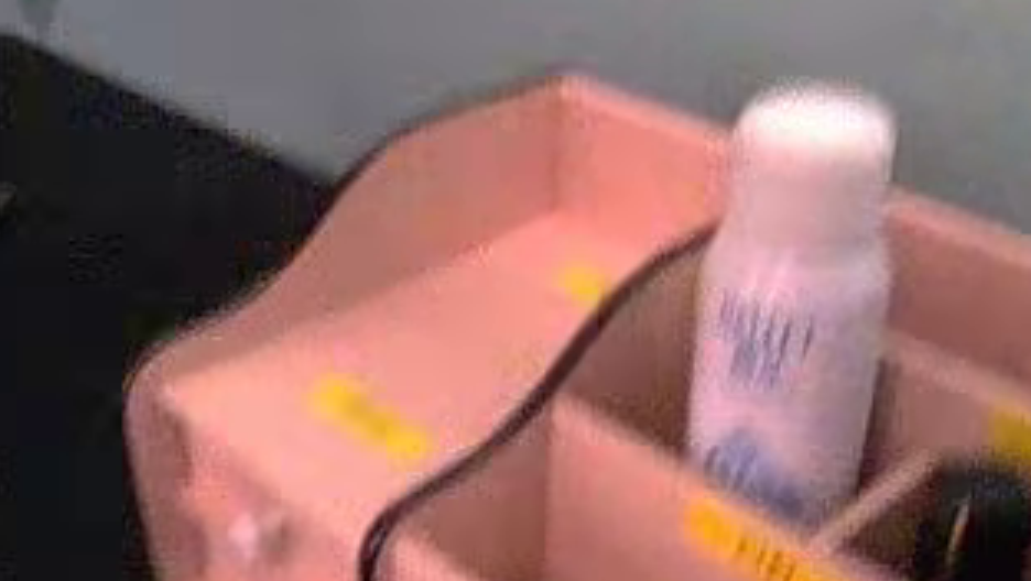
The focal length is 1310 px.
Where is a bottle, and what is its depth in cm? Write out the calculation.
Pixel: (798, 259)
Edges: (702, 289), (885, 315)
Size in pixels = sqrt((885 - 702)^2 + (315 - 289)^2) = 185 px
Actual size ≈ 4.2 cm
Depth = focal length * actual size / size in pixels = 1310 * 4.2 / 185 = 29.7 cm
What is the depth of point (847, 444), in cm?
31.9
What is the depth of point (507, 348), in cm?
41.3
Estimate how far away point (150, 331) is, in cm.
58.3
